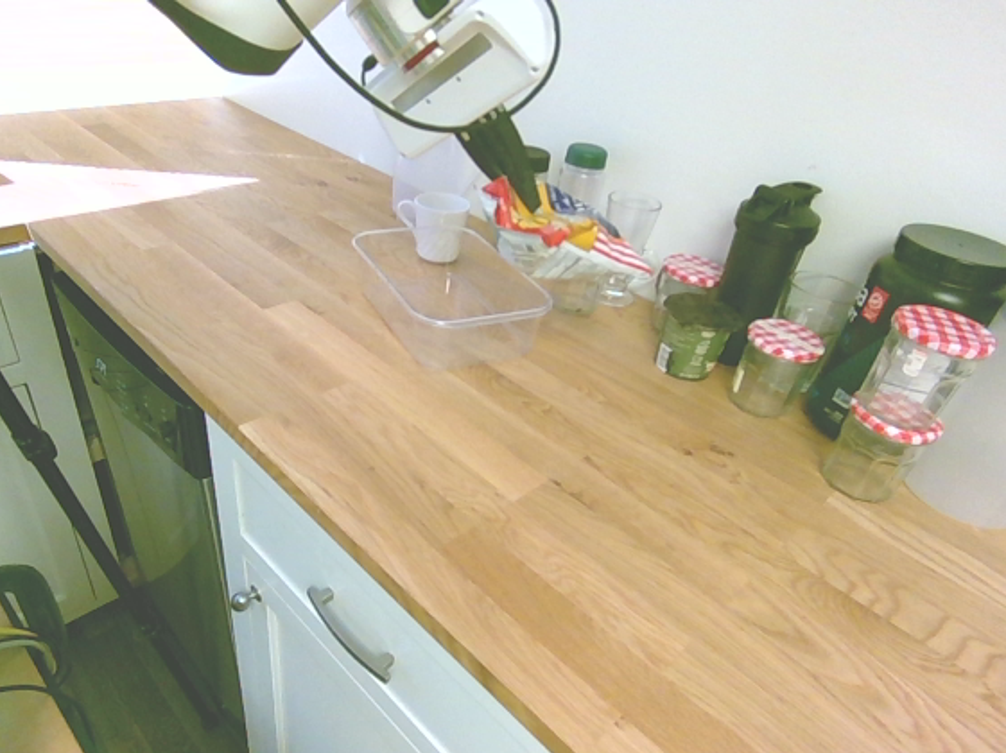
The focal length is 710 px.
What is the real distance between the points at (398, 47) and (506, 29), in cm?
9.6
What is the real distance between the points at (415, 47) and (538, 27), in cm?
10.5
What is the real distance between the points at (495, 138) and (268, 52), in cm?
20.6
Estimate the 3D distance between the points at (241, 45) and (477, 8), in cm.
17.7
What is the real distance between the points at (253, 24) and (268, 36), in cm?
1.4
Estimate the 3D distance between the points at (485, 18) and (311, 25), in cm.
13.0
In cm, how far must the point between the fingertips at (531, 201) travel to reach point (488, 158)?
5.8
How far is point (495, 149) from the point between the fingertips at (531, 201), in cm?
6.2
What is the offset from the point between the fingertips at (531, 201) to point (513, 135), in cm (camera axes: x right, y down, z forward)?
-2.1, -4.8, -3.6
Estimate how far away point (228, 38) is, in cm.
50.7
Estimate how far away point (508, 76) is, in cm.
56.6
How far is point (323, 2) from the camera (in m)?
0.508
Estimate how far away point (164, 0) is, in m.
0.464
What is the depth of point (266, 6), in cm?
49.6
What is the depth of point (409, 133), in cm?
67.7
